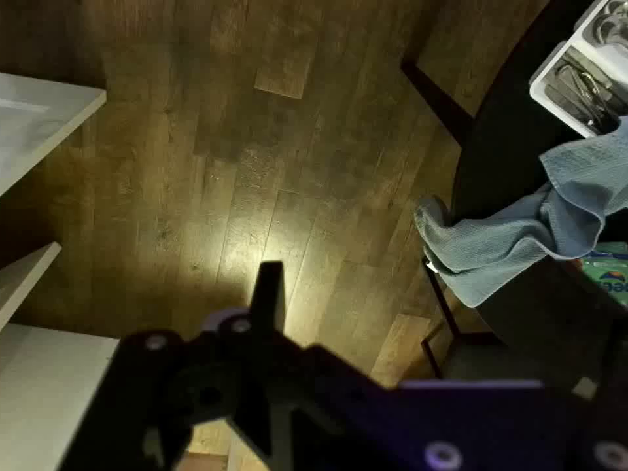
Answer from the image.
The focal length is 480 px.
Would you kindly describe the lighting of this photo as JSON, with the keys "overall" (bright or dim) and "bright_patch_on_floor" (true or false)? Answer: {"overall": "dim", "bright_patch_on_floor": true}
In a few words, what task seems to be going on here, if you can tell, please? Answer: Unclear; possibly tidying or handling household items
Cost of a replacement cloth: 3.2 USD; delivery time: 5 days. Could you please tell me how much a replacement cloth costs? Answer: A replacement cloth costs 3.2 USD.
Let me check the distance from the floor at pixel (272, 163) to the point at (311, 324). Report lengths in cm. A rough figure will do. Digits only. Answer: 66
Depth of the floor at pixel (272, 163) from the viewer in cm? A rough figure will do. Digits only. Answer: 147
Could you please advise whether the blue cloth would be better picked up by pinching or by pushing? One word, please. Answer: Pinching
